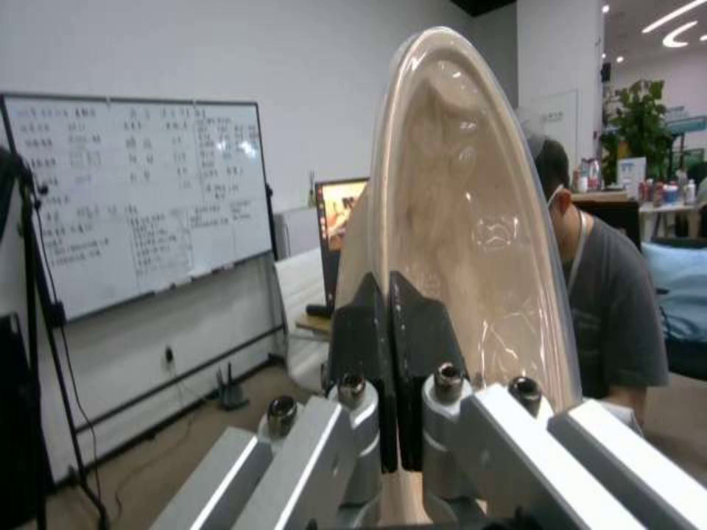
the surface at x=375, y=63 camera range: 11 feet
the surface at x=189, y=298 z distance from camera: 8 feet
the surface at x=180, y=149 distance from lens: 7 feet
spatial distance the surface at x=76, y=85 to the bowl near x=456, y=221: 8 feet
larger camera distance the bowl near x=456, y=221 or the surface at x=115, y=325: the surface at x=115, y=325
the surface at x=176, y=319 camera distance: 8 feet
estimated depth of the surface at x=76, y=85: 6 feet
measured distance the surface at x=176, y=319 to the surface at x=180, y=149: 3 feet
